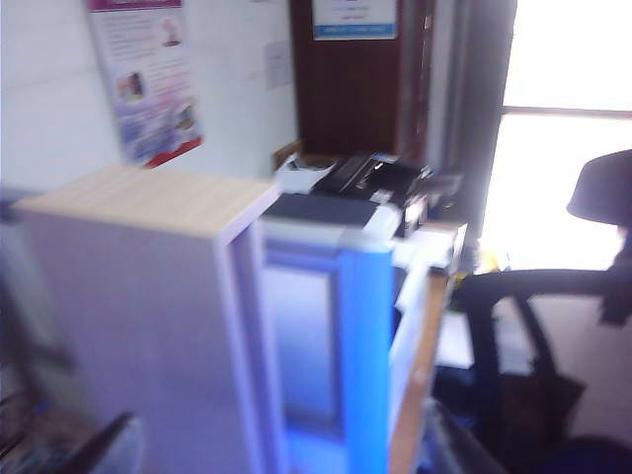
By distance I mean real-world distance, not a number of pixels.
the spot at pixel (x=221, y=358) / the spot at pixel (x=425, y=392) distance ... 0.632 meters
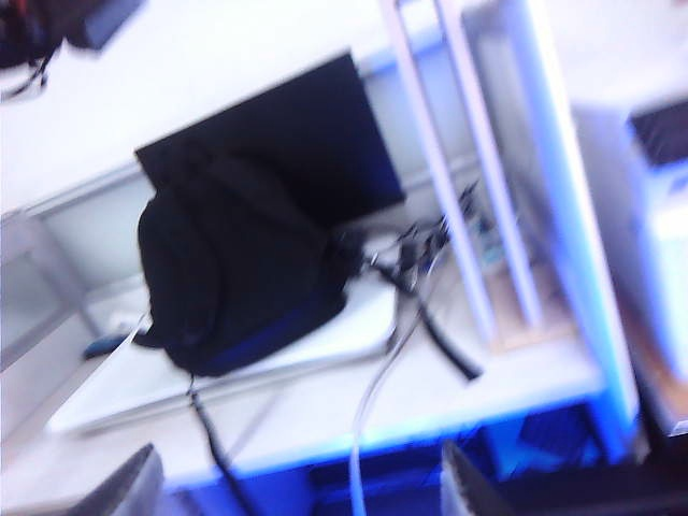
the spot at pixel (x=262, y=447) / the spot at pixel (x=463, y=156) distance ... 0.769 meters
